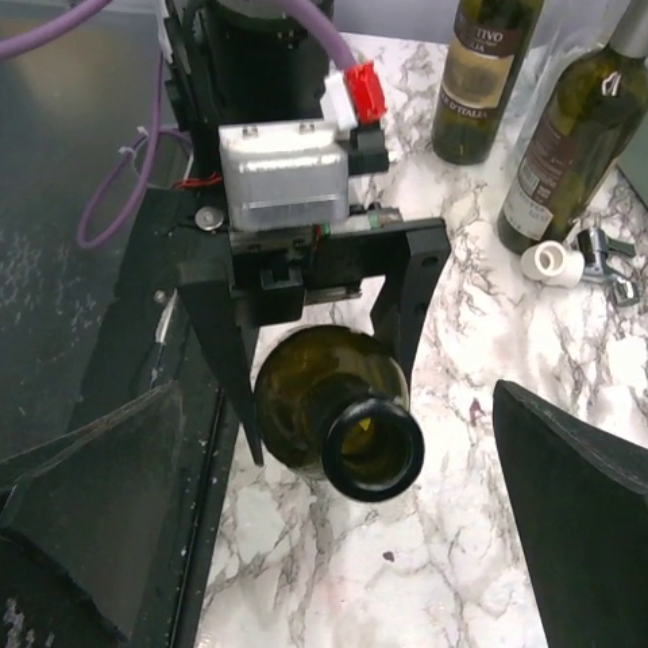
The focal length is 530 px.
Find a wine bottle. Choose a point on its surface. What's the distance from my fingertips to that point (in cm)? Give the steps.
Where the fingertips would meet: pixel (335, 397), depth ≈ 14.9 cm
Wine bottle: pixel (600, 101), depth ≈ 39.5 cm
Ahead = object depth - fingertip depth = 39.5 - 14.9 = 24.6 cm
Right of the fingertips ≈ 18.9 cm
Down from the fingertips ≈ -19.0 cm
Distance = √(ahead² + right² + down²) = √(24.6² + 18.9² + (-19.0)²) = 36.4 cm
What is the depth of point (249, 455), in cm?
45.6
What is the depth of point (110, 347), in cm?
49.4
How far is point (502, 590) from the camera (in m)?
0.417
